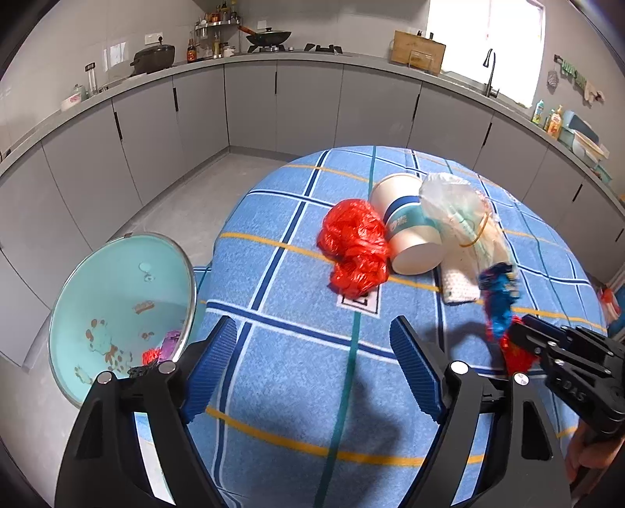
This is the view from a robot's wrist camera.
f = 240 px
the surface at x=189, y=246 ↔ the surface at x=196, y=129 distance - 79.0 centimetres
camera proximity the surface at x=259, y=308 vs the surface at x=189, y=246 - the surface at x=259, y=308
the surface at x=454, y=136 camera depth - 103.8 centimetres
